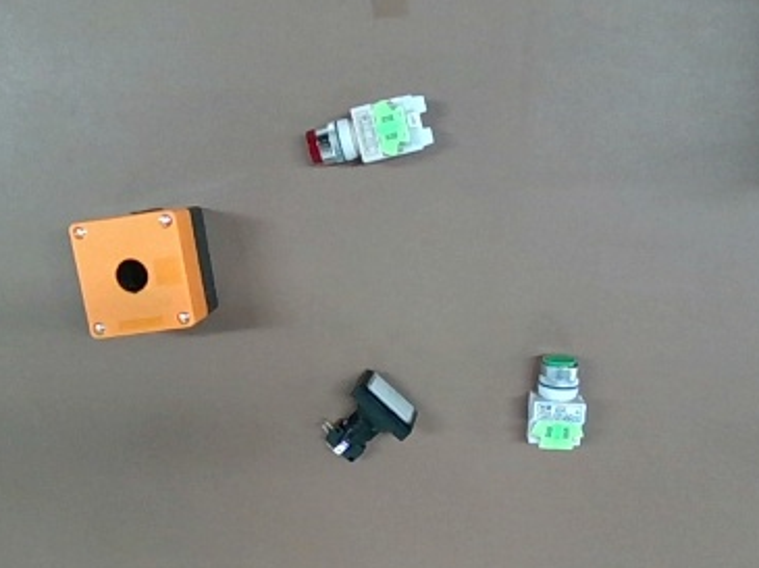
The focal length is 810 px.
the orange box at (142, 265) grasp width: 8.5 cm.
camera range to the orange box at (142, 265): 52.5 cm.
